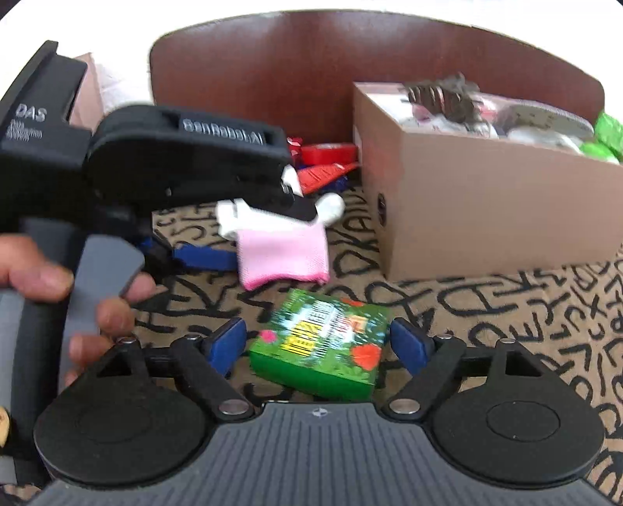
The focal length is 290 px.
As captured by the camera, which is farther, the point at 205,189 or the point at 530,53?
the point at 530,53

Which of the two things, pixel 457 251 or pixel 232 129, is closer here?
pixel 232 129

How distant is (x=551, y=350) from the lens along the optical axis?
0.471 feet

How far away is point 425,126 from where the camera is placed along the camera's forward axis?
22.8cm

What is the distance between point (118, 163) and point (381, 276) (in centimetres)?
18.7

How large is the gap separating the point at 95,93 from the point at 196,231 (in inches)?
14.09

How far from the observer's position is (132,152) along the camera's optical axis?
0.078m

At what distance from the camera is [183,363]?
7.4 cm

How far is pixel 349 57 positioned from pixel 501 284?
34.4 cm

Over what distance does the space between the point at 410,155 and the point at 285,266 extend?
11.5 cm

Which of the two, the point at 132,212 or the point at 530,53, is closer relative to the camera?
the point at 132,212

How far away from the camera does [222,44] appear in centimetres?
32.2

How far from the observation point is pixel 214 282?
0.213 meters

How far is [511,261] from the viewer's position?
0.204 meters

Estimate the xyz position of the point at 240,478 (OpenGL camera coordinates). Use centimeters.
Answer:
(-1.3, -3.8, -3.7)

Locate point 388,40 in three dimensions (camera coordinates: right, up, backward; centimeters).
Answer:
(9.6, 29.9, -31.8)

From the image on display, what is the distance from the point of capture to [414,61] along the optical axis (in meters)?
0.334

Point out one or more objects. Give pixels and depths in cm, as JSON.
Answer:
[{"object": "green box", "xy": [323, 344], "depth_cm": 12.3}, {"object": "cardboard box", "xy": [486, 202], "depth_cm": 16.9}]
